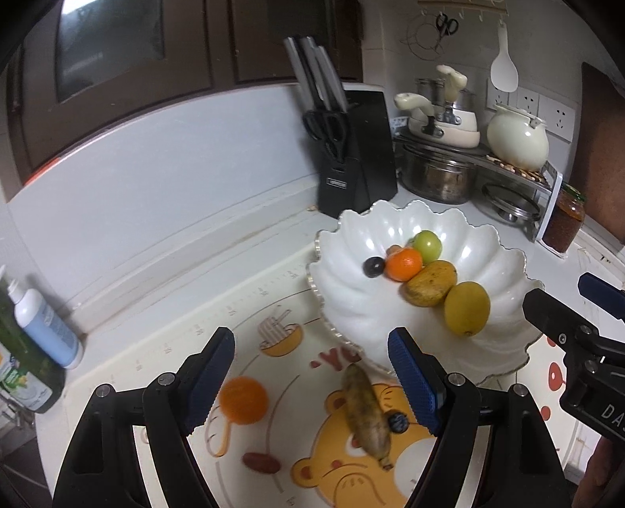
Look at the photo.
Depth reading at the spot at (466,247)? 31.3 centimeters, roughly.
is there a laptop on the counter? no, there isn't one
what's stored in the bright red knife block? the knife block is black, and it holds knives and scissors
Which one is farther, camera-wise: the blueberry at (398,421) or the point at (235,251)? The point at (235,251), I'd say.
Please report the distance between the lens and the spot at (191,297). 31.2 centimeters, roughly.
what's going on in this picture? black gripper fingers reach over a kitchen counter with a scalloped white bowl of fruit, a cartoon bear mat, a knife block and some pots.
